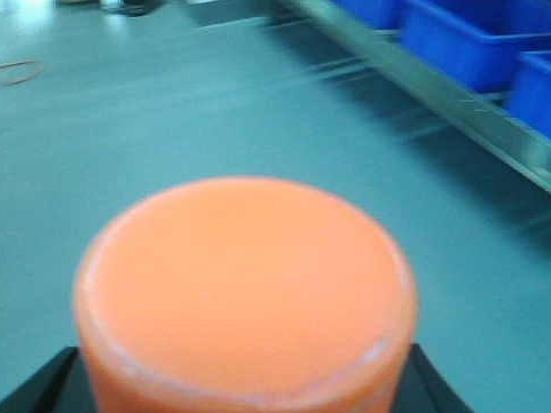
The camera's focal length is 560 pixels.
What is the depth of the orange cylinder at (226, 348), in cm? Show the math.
True size ~ 4.3 cm
Edge pixels: (80, 348), (409, 348)
Apparent size = 409 - 80 = 329 px
Distance from the camera = focal length * true size / apparent size = 560 * 4.3 / 329 = 7.3 cm
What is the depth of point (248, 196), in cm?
9.5
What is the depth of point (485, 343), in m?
1.39
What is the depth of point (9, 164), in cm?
187.2
